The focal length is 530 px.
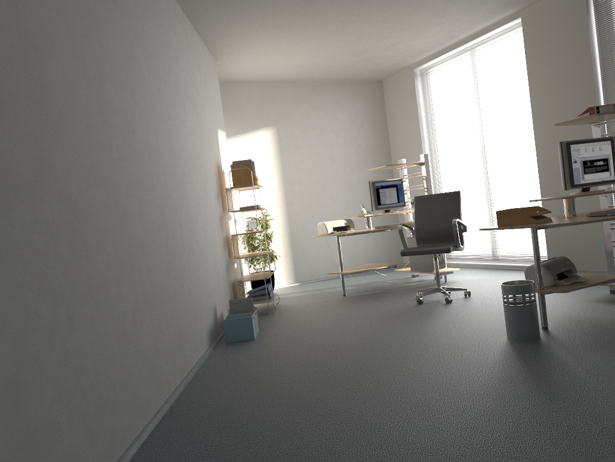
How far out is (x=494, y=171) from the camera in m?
6.79

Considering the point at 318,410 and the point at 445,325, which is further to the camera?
the point at 445,325

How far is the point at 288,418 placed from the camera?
8.67ft

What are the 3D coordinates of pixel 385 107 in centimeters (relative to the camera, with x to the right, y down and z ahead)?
(126, -199, 860)

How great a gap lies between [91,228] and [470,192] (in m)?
6.00

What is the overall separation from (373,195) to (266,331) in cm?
252

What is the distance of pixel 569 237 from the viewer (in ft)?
19.2

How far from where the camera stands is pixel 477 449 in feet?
6.81

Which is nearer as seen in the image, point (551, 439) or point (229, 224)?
point (551, 439)

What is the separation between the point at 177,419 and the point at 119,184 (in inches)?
50.0

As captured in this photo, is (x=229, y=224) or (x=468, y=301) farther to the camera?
(x=229, y=224)

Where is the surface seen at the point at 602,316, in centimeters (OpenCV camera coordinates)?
(213, 62, 385)

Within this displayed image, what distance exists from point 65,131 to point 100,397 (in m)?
1.12

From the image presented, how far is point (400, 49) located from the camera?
698 cm

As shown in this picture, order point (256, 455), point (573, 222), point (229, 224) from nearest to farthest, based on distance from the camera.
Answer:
point (256, 455) → point (573, 222) → point (229, 224)

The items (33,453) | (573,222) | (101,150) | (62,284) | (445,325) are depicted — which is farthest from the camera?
(445,325)

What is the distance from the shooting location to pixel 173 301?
3.47m

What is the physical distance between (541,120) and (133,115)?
4682 mm

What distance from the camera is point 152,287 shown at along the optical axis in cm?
308

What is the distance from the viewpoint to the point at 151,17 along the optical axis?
12.4ft

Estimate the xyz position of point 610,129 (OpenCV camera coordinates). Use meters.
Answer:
(3.05, -1.02, 5.36)

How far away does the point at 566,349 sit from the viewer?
318 centimetres

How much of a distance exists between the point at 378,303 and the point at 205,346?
2.00 metres
